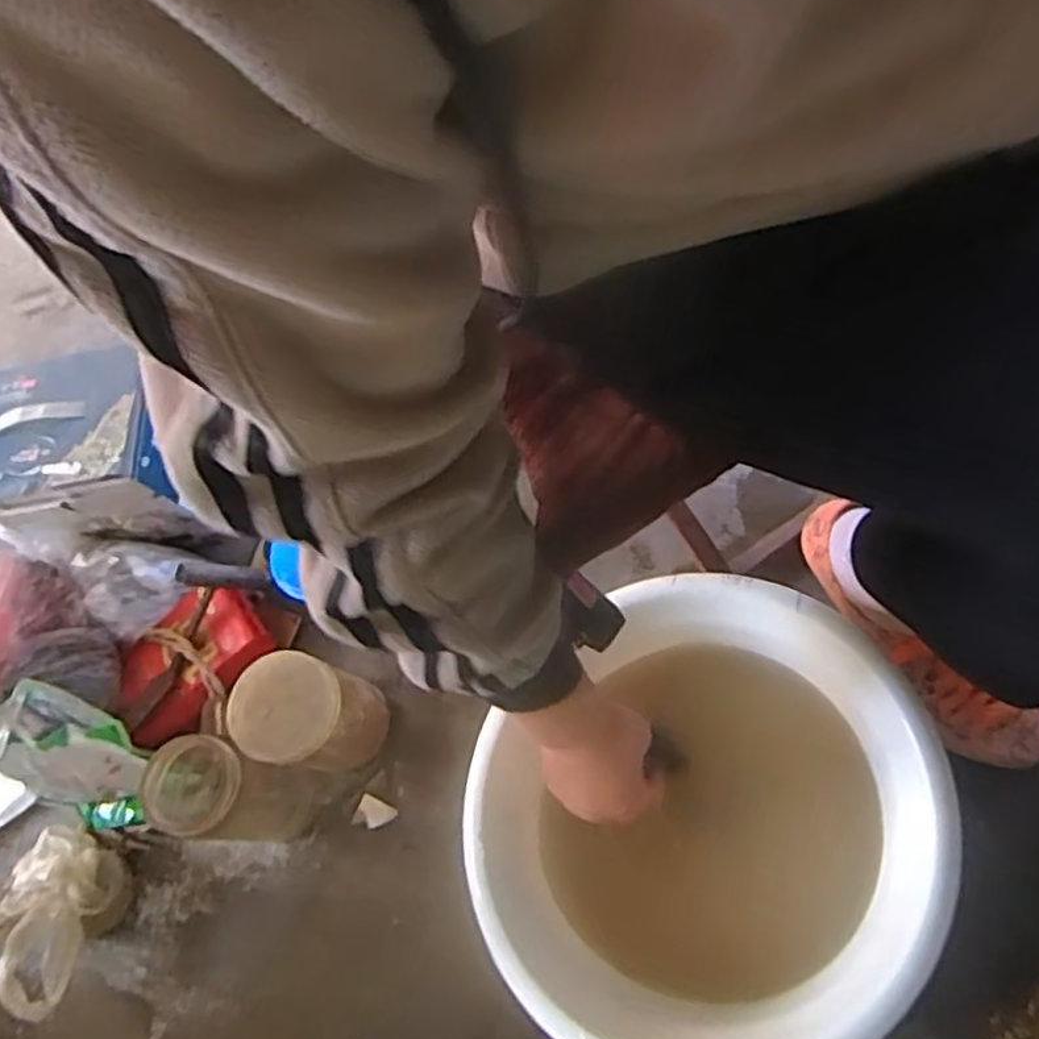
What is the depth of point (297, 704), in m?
0.63
